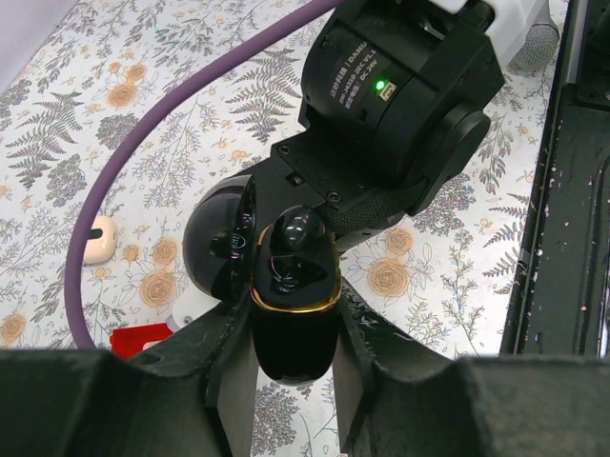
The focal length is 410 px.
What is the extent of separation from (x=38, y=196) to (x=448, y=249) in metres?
0.481

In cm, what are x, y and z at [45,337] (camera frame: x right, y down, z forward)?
(-26.9, 11.3, 41.7)

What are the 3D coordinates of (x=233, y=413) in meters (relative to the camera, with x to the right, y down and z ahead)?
(-0.015, 0.039, 0.085)

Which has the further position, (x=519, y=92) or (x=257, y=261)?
(x=519, y=92)

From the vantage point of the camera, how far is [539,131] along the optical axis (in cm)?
45.8

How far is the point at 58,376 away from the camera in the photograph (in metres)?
0.032

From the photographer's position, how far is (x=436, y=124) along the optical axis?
0.172 m

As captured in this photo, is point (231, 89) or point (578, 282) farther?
point (231, 89)

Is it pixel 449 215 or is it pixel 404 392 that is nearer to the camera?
pixel 404 392

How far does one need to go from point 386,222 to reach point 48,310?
0.390 metres

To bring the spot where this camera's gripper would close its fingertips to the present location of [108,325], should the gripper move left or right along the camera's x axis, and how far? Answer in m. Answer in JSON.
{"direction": "left", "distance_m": 0.199}

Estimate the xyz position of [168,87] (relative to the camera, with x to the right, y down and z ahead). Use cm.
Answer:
(-18.4, -19.0, 54.9)

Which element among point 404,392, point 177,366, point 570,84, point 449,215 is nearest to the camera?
point 404,392

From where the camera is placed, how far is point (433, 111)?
16.4 centimetres

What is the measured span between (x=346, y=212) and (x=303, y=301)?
91 millimetres

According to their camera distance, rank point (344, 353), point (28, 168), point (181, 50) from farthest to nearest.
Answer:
point (181, 50), point (28, 168), point (344, 353)

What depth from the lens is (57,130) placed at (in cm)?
53.7

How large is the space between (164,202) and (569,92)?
0.485 metres

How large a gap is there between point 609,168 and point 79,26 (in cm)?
73.6

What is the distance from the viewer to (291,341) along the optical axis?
11.2cm

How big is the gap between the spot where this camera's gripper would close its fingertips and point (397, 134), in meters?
0.077

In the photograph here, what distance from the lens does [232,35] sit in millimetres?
577

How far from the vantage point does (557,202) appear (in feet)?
1.377

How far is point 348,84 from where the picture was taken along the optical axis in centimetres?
18.1

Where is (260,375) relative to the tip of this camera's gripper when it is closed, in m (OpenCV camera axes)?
(-0.038, 0.117, 0.230)

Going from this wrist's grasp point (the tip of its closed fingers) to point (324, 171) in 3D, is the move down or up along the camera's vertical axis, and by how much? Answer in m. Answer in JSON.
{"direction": "up", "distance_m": 0.048}

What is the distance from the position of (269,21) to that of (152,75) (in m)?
0.181
